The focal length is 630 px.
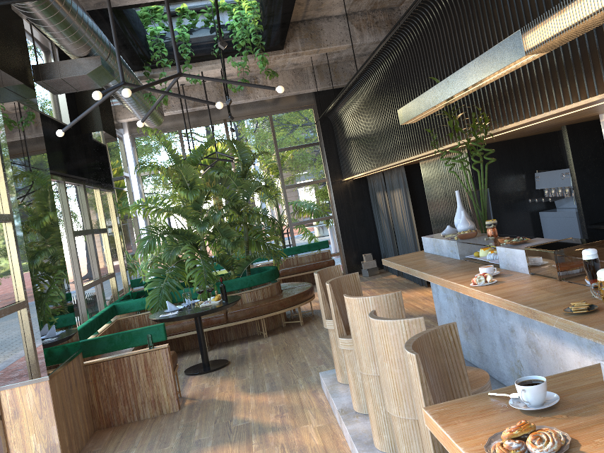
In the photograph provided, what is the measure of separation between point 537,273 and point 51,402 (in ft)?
12.5

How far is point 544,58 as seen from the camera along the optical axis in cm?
429

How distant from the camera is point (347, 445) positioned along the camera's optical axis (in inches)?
179

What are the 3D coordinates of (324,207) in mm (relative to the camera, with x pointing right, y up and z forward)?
(495, 418, 13649)

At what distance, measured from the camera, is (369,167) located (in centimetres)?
1062

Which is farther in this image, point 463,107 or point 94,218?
point 94,218

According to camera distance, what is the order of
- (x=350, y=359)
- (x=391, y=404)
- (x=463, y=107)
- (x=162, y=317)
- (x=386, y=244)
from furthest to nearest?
(x=386, y=244), (x=162, y=317), (x=463, y=107), (x=350, y=359), (x=391, y=404)

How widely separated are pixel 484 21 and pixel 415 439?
352 cm

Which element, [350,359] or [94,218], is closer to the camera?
[350,359]

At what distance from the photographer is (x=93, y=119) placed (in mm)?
9021

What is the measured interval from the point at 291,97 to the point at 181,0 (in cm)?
707

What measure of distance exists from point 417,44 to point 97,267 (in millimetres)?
5343

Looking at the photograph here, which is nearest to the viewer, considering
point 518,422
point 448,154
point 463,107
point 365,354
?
point 518,422

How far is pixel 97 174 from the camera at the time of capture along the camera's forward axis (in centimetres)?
904

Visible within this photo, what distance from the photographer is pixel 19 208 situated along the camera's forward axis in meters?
5.13

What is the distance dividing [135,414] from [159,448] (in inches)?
38.7

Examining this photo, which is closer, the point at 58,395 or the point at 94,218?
the point at 58,395

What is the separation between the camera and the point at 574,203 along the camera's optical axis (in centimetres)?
655

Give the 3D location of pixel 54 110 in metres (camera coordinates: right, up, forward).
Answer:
(-3.14, 1.48, 8.09)

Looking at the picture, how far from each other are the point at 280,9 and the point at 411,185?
4212mm

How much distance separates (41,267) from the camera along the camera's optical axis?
5424 millimetres

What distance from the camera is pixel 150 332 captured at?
6247mm

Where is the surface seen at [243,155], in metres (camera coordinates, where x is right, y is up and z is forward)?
(-0.92, 1.13, 9.92)
